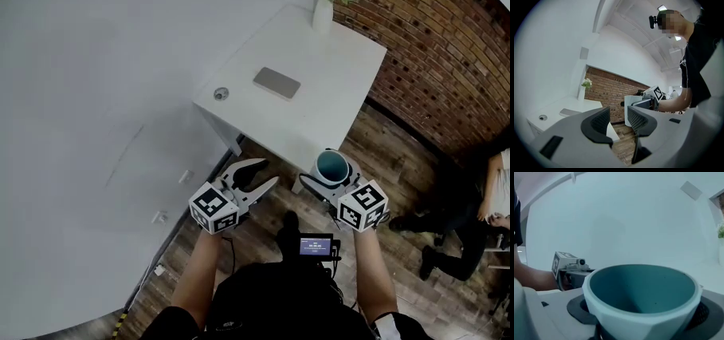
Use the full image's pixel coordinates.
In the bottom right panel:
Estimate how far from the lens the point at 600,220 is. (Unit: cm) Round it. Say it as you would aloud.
sixty-five centimetres
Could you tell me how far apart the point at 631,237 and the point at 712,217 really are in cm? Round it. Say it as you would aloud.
eighty-two centimetres
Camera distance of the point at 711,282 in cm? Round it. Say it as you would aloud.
twenty-seven centimetres
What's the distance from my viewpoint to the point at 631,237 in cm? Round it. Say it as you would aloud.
sixty-one centimetres
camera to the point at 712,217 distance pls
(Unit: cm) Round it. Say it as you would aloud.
thirty-two centimetres
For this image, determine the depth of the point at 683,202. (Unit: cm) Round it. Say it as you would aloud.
forty-nine centimetres
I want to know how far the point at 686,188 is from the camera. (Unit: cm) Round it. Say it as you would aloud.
forty-one centimetres
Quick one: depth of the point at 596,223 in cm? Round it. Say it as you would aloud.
sixty-six centimetres
